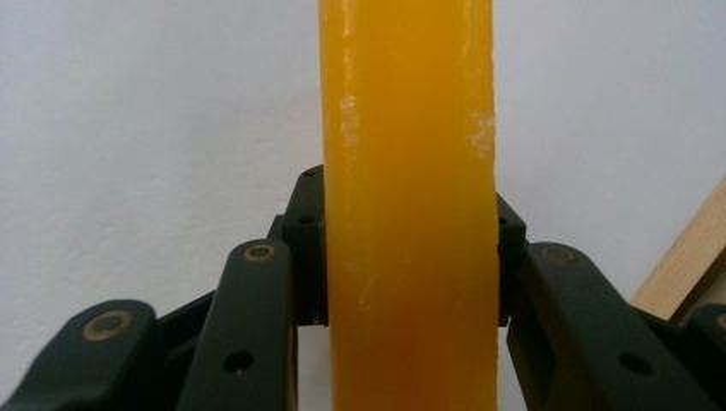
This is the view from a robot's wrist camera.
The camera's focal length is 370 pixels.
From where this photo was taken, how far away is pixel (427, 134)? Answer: 7.1 cm
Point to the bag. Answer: not visible
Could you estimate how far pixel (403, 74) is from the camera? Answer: 7.1 cm
